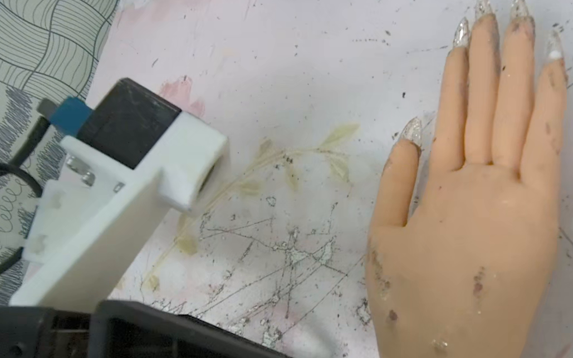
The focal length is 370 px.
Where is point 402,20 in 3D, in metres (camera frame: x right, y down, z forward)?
(0.079, -0.097, 0.250)

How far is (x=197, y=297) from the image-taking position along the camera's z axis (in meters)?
0.31

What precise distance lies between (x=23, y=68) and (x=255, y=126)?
1.431 feet

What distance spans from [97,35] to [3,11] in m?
0.11

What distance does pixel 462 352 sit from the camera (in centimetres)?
12.6

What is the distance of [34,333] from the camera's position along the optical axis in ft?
0.33

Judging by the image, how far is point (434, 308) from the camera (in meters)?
0.14

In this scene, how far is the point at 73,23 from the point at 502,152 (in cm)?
65.7

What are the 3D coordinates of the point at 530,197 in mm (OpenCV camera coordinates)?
(96, 6, 133)

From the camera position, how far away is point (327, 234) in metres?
0.24

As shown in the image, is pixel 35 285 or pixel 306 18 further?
pixel 306 18

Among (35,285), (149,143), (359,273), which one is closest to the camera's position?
(35,285)

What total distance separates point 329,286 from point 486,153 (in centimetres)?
11.7

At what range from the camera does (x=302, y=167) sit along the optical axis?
0.27 meters

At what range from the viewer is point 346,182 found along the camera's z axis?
23.9 cm

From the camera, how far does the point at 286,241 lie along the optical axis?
260 millimetres

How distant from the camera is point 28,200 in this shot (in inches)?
23.85

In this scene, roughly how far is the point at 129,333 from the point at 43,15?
2.120 ft

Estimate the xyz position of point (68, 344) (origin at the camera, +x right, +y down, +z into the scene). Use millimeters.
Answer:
(-57, 42, 110)

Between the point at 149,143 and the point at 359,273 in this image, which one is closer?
the point at 149,143

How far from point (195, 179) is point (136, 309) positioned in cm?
6.7

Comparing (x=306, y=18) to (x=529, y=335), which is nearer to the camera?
(x=529, y=335)

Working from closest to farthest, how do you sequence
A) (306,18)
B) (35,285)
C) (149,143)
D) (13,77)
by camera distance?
(35,285), (149,143), (306,18), (13,77)
